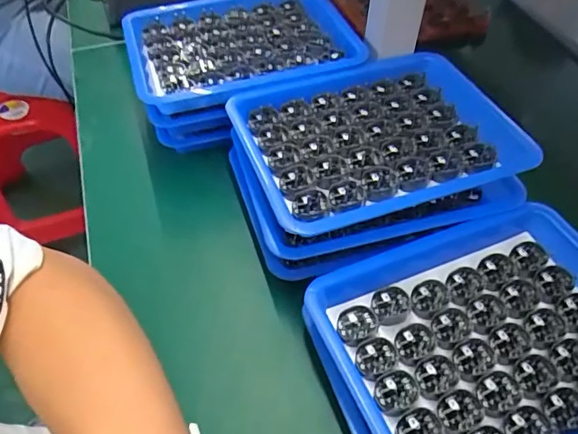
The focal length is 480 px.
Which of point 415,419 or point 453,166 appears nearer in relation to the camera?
point 415,419

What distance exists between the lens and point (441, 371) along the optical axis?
0.302 meters

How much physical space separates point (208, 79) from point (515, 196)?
11.36 inches

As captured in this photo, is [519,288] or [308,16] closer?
[519,288]

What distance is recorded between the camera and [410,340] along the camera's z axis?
0.318 m

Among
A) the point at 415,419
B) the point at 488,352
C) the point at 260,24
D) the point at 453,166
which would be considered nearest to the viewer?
the point at 415,419

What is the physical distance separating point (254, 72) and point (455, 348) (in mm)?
308

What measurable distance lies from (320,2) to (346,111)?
17.4cm

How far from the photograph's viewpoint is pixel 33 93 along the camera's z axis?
982 millimetres

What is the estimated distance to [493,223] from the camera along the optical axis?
0.372 m

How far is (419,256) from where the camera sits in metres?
0.359

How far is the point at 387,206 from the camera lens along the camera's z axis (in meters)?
0.344

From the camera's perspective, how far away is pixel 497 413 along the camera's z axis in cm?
28.3

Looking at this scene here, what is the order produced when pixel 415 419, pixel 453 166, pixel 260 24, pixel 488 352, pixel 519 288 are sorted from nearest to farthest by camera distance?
1. pixel 415 419
2. pixel 488 352
3. pixel 519 288
4. pixel 453 166
5. pixel 260 24

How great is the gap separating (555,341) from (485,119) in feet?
0.626

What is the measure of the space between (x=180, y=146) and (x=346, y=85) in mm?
172

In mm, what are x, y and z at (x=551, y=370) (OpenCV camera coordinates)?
(172, 101, 300)

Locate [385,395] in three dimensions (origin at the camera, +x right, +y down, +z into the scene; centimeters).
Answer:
(6.2, 11.4, 29.3)

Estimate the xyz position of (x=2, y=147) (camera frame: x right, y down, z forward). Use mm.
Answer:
(-777, -183, 1338)

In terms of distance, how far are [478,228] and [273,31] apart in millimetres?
295

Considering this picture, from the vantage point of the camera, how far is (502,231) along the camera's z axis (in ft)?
1.233

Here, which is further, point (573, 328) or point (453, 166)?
point (453, 166)

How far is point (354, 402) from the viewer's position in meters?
0.286
